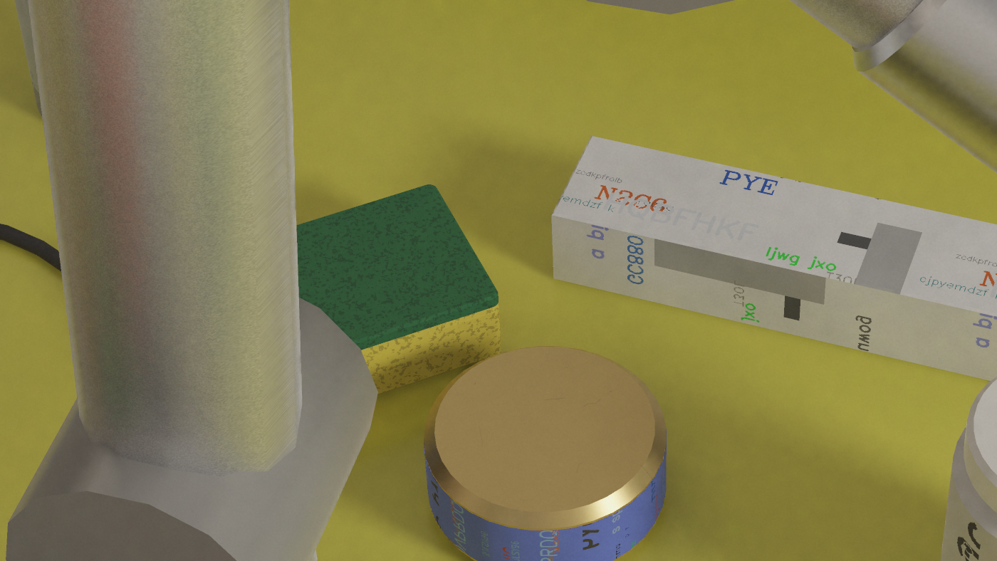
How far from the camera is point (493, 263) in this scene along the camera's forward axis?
3.495 feet

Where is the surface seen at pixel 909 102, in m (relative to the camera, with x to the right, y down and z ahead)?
(0.088, -0.038, 0.586)

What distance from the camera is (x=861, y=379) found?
1.015 m

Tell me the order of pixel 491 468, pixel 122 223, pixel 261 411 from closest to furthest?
pixel 122 223, pixel 261 411, pixel 491 468

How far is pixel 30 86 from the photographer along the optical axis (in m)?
1.148

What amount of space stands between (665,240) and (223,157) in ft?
1.266

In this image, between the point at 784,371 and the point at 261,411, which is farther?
the point at 784,371

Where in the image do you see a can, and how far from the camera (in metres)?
(545, 458), 0.948 metres

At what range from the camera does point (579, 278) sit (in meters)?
1.052

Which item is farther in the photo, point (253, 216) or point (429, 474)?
point (429, 474)

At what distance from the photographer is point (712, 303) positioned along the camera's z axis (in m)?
1.035

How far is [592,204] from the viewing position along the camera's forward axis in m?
1.035

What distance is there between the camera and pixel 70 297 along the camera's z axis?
2.338 feet

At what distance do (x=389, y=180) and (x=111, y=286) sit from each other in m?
0.418

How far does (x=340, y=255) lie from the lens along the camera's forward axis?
1024 millimetres

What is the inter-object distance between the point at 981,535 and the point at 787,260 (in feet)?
0.591

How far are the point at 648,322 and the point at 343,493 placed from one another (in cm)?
13.8

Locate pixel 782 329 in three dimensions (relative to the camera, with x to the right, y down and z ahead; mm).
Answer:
(107, 18, 1032)
